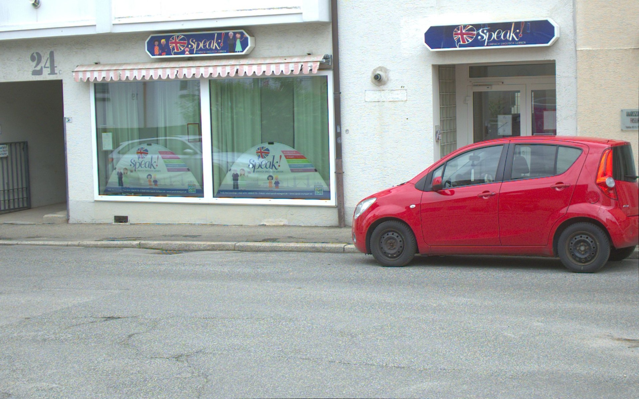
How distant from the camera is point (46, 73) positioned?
68.0ft

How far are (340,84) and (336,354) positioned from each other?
31.6ft

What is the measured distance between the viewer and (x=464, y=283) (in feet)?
41.4

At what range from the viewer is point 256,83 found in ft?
62.5

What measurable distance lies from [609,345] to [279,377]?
2666 mm

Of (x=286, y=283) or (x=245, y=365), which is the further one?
(x=286, y=283)

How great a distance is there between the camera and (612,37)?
636 inches

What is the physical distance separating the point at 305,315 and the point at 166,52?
9.53 m

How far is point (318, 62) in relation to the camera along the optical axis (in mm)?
18059

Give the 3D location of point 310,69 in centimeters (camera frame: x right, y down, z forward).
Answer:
(-12, -199, 1816)

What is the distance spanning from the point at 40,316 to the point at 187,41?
8534 mm

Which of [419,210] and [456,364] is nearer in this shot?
[456,364]

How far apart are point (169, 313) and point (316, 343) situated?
2391 millimetres

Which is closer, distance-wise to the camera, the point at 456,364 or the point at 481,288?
the point at 456,364

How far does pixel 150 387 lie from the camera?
812 cm

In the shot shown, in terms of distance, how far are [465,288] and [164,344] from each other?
383cm

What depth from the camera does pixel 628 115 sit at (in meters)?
16.1

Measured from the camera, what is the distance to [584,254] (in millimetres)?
12947

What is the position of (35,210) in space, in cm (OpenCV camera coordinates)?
(-576, 32, 2328)

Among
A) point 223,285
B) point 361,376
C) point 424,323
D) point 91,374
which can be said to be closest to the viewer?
point 361,376

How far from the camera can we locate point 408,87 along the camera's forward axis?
17638mm

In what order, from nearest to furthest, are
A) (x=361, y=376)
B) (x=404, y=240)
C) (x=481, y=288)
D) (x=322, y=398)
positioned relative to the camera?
1. (x=322, y=398)
2. (x=361, y=376)
3. (x=481, y=288)
4. (x=404, y=240)

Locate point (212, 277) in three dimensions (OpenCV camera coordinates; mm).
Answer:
(-1288, 1003, 13947)
